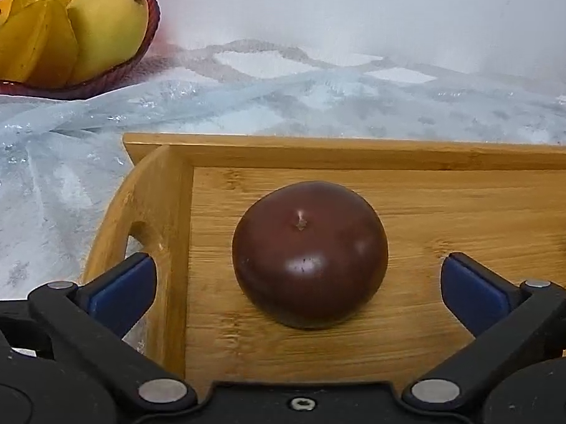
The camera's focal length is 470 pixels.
With scissors working down from the picture's top, which of the mango or the dark brown-purple round fruit seen at column 310, row 253 do they reach first?

the mango

If you traced a finger across the picture starting from its right side, would it hit the dark brown-purple round fruit seen at column 310, row 253 after the mango?

no

Would the dark brown-purple round fruit seen at column 310, row 253 take up less of the picture if it were relocated to the mango's position?

yes

To list the dark brown-purple round fruit seen at column 310, row 253 ahead of the mango when naming things across the image from one edge to the other, which edge, right or left, do you begin at?

right

